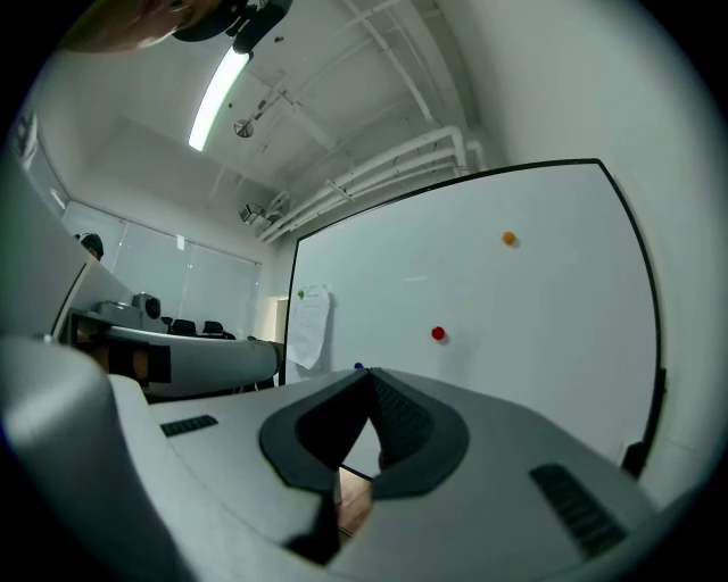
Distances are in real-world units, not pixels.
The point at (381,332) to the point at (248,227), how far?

3448 millimeters

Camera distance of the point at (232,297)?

2442 millimeters

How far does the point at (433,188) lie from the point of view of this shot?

458 millimeters

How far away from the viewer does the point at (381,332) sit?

454 millimeters

